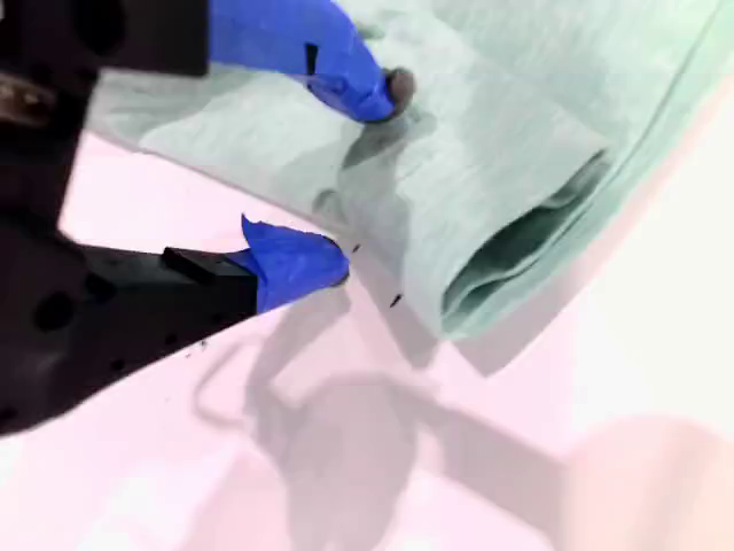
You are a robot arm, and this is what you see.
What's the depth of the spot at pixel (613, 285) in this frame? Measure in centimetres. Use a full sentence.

The spot at pixel (613, 285) is at a depth of 12.5 cm.

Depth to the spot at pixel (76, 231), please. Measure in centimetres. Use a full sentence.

The camera sees the spot at pixel (76, 231) at a depth of 24.3 cm.

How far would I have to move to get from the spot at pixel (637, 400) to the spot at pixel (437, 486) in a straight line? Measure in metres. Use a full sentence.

The real-world distance between the spot at pixel (637, 400) and the spot at pixel (437, 486) is approximately 0.061 m.

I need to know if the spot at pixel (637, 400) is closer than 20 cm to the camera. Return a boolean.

True

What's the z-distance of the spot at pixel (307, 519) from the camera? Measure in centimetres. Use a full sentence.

The spot at pixel (307, 519) has a depth from the camera of 16.4 cm.

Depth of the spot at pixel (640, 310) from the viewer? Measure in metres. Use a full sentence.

The spot at pixel (640, 310) appears at a camera distance of 0.122 m.

